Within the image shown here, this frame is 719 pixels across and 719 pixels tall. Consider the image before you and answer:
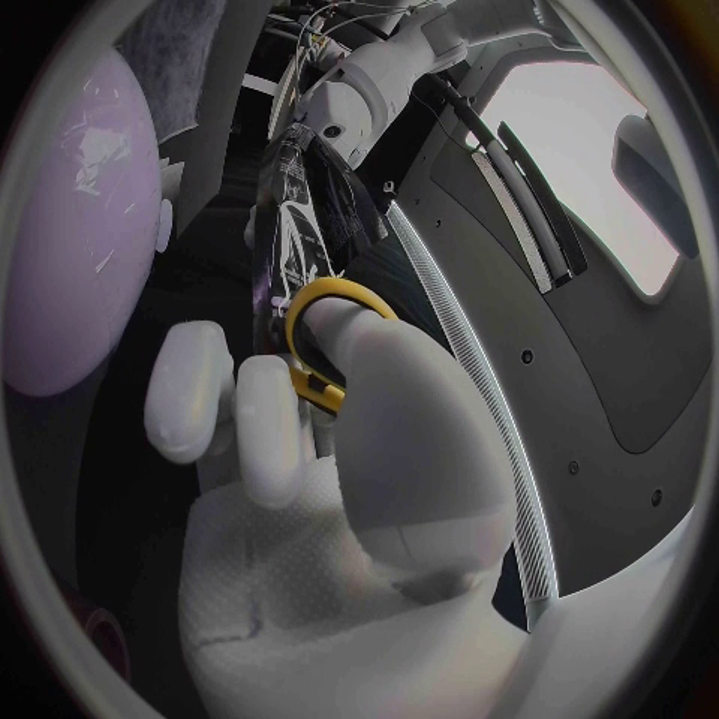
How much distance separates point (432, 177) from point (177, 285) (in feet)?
8.477

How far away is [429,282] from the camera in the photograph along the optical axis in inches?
69.80

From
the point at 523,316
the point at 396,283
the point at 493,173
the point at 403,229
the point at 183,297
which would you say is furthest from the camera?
the point at 403,229

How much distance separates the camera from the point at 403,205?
88.28 inches

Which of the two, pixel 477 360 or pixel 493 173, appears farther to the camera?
pixel 477 360

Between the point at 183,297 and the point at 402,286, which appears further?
the point at 402,286

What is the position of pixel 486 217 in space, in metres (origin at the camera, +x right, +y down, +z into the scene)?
(1.128, -0.970, 1.358)

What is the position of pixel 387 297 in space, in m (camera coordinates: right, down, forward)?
(0.226, -0.342, 1.368)

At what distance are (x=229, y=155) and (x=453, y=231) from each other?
2.210m

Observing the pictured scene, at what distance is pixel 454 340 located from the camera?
148.2cm

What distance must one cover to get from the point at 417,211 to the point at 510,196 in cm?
200.1

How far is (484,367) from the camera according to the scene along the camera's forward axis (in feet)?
4.130

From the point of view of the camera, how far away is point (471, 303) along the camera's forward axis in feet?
4.625

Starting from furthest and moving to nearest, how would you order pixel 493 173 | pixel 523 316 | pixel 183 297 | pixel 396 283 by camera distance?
pixel 396 283
pixel 523 316
pixel 183 297
pixel 493 173

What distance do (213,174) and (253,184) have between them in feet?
3.622

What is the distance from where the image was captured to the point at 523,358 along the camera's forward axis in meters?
1.040

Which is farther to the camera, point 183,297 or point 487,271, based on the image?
point 487,271

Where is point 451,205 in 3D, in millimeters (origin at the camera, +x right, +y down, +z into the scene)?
(972, -1230, 1670)

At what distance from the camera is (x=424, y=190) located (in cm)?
199.4

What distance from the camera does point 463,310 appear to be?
145.3cm

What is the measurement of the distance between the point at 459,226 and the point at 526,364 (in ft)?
3.813

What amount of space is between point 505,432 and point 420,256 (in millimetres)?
1516

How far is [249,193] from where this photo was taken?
44.40 inches
